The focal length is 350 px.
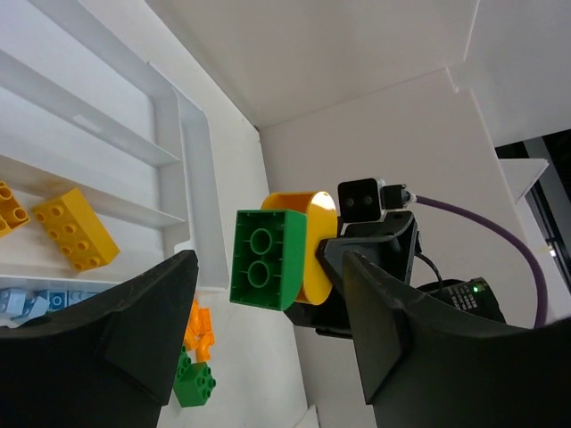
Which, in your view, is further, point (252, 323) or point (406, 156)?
point (406, 156)

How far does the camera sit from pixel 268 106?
0.883 meters

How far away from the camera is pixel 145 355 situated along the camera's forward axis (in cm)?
9.4

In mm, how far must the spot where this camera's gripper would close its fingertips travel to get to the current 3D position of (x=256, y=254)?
36

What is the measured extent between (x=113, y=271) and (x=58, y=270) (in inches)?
2.23

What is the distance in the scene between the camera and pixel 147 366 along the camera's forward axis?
3.76 inches

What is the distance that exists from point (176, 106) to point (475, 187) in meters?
0.666

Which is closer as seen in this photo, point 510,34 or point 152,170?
point 152,170

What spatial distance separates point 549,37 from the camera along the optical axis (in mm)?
800

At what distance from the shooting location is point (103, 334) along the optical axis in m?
0.073

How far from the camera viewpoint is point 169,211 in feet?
1.360

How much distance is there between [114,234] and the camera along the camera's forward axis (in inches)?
13.27

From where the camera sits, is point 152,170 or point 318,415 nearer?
point 152,170

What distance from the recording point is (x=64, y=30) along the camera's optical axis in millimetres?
338

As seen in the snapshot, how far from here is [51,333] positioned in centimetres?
6.1

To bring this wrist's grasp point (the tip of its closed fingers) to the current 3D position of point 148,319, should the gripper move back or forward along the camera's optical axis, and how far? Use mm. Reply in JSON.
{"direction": "back", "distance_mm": 54}

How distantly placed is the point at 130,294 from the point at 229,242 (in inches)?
19.78

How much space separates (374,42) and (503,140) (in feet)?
2.698

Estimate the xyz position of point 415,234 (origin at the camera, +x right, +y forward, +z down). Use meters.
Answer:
(0.101, 0.276, 0.013)

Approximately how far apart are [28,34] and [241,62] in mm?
467

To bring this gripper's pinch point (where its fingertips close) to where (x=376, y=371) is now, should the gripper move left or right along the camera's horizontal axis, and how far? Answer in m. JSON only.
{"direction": "right", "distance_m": 0.031}

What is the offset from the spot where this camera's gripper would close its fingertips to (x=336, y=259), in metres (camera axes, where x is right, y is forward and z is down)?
(0.034, 0.051, 0.007)

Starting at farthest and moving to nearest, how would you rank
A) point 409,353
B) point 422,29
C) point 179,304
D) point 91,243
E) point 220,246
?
1. point 422,29
2. point 220,246
3. point 91,243
4. point 179,304
5. point 409,353

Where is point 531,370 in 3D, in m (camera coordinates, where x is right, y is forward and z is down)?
(0.029, 0.042, 0.018)

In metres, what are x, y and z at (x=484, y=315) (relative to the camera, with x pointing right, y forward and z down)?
(0.157, 0.276, 0.077)

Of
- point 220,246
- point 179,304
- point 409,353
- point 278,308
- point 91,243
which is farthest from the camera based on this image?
point 220,246

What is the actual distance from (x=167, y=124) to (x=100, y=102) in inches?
3.59
